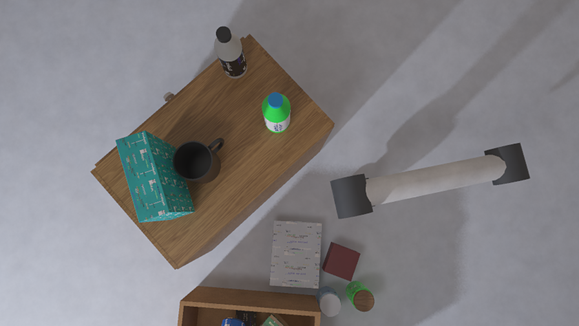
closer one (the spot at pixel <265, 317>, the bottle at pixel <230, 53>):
The bottle at pixel <230, 53>.
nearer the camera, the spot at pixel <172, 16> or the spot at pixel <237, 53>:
The spot at pixel <237, 53>.
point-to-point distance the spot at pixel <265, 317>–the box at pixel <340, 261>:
0.32 m.
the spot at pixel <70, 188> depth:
1.36 m.
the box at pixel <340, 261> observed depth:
1.26 m.
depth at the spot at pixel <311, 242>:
1.29 m.
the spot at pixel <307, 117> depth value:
0.96 m.
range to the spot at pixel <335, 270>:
1.26 m.
